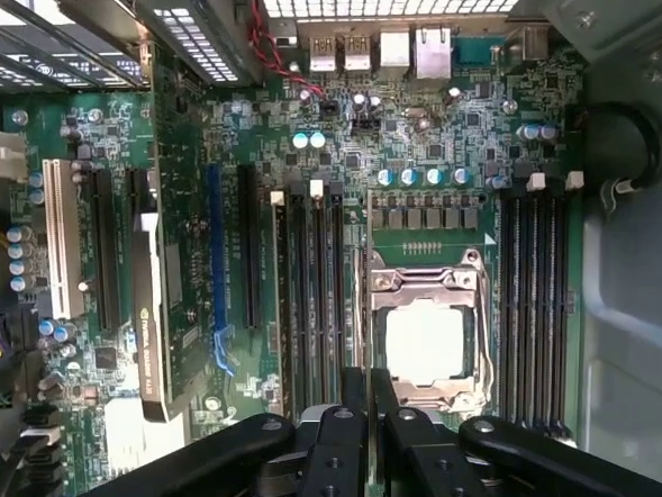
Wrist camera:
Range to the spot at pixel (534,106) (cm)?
Around 24.2 centimeters
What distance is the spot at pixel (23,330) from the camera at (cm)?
Around 23.9 centimeters
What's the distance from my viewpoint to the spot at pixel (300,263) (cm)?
Around 24.4 centimeters
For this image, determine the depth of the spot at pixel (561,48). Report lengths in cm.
Around 23.6 centimeters
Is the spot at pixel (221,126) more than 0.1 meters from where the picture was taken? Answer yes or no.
Yes
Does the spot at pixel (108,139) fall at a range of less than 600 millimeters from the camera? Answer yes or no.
Yes
